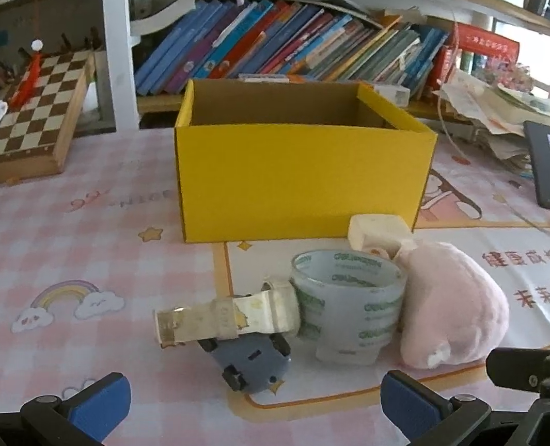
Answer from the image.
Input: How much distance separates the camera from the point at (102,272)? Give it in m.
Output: Maybe 0.324 meters.
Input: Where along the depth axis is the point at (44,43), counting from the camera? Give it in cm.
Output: Roughly 74.6 centimeters.
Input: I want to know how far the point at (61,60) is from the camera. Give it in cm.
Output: Maybe 58.6 centimeters.
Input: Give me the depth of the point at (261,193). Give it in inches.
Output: 13.8 inches from the camera.
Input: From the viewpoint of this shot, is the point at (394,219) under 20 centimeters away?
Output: Nope.
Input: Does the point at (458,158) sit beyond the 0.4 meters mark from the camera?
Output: Yep.
